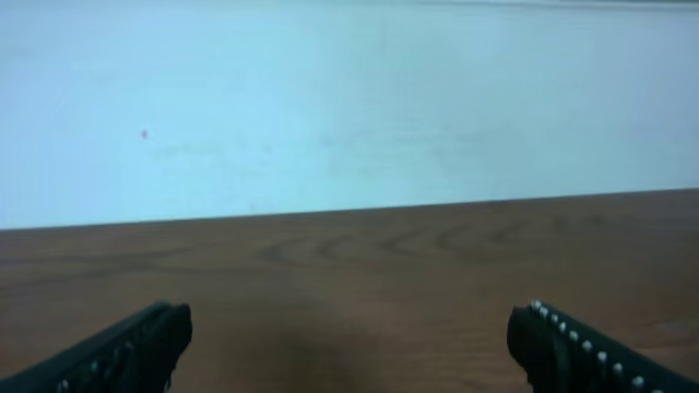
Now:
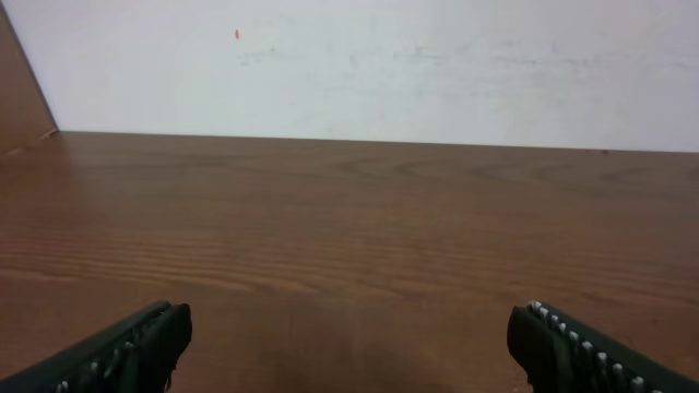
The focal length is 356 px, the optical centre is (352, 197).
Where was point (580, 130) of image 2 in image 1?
[475, 186]
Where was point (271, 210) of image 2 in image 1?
[205, 324]
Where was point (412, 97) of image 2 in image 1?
[328, 175]
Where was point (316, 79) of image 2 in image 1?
[234, 167]
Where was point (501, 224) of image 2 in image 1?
[409, 308]
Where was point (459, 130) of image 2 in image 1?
[373, 196]
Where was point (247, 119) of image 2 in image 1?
[169, 206]
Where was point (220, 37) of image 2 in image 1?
[128, 138]
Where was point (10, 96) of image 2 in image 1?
out of view
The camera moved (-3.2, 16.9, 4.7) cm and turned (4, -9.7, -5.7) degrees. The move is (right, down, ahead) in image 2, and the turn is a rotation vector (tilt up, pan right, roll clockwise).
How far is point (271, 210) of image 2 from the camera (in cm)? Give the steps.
In image 1: (205, 324)
Lens distortion: small
Corrected for the turn = (205, 324) rotated by (-4, 9.7, 5.7) degrees = (256, 333)
Disparity in y = 333 - 210 = 123 px
Pixels from centre = 333 - 197 = 136 px
Depth = (focal length * move down - pixels from centre * move ahead) / disparity = (356 * 16.9 - 136 * 4.7) / 123 = (6016.4 - 639.2) / 123 = 5377.2 / 123 = 43.7 cm
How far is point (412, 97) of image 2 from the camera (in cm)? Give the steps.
In image 1: (328, 175)
Lens distortion: small
Corrected for the turn = (328, 175) rotated by (-4, 9.7, 5.7) degrees = (389, 201)
Disparity in y = 201 - 97 = 104 px
Pixels from centre = 201 - 197 = 4 px
Depth = (focal length * move down - pixels from centre * move ahead) / disparity = (356 * 16.9 - 4 * 4.7) / 104 = (6016.4 - 18.8) / 104 = 5997.6 / 104 = 57.7 cm
